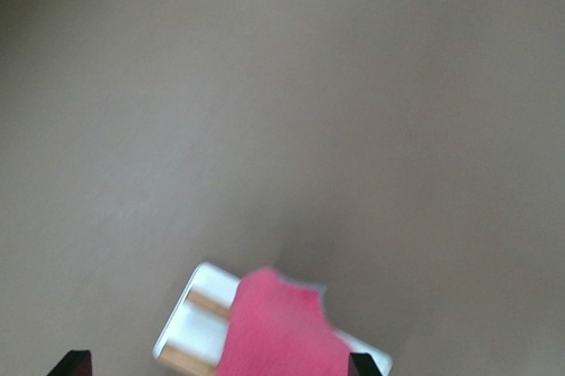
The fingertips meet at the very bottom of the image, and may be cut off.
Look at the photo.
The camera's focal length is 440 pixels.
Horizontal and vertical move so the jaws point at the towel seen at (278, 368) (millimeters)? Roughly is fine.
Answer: Right by 31 mm, then down by 82 mm
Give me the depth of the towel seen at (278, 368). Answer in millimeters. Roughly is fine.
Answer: 326 mm
